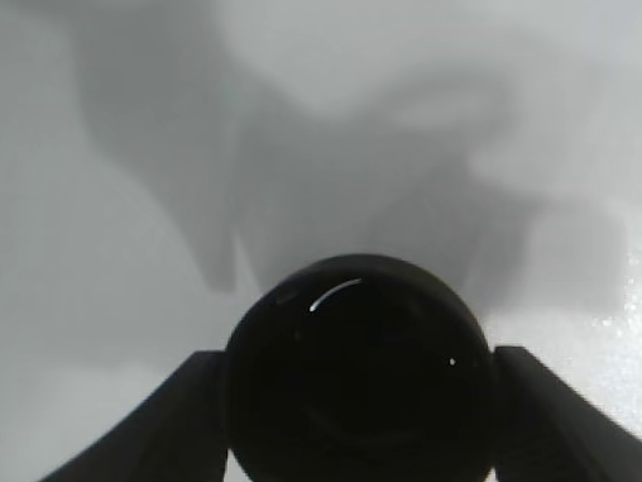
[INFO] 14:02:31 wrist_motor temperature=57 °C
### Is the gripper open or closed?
Closed around something

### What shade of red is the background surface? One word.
Grey

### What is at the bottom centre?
A shiny black round object

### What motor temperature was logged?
The logged wrist motor temperature was 57 °C.

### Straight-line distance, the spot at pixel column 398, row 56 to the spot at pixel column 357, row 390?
72 millimeters

